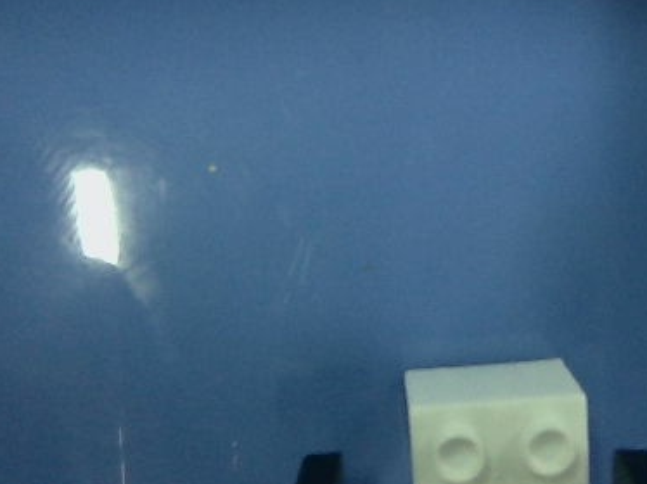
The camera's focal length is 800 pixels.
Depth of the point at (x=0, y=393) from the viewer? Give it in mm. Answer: 167
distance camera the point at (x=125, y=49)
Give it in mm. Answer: 153
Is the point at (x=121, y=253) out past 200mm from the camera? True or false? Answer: false
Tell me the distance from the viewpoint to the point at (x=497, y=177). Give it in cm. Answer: 15.3
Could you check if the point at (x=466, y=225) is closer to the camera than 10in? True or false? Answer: true
